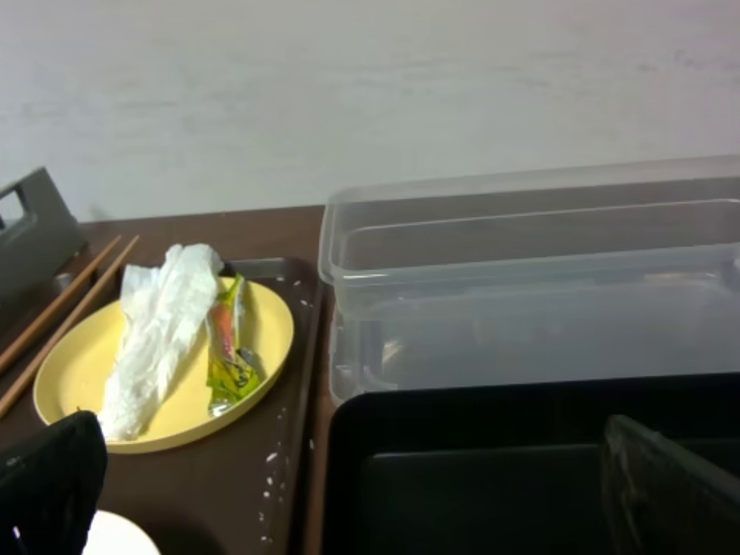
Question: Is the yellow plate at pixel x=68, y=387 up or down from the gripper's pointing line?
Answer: It's down in the gripper's frame.

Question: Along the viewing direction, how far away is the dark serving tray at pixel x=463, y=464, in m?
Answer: About 0.279 metres.

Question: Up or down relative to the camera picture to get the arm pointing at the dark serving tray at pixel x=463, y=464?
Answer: Move the hand down.

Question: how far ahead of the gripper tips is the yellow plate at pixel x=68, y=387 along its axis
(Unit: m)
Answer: 0.219 metres from the fingertips.

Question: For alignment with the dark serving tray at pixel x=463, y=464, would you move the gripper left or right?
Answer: Right, judging by the image.

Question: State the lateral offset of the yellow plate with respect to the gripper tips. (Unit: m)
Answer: 0.200 metres to the left.

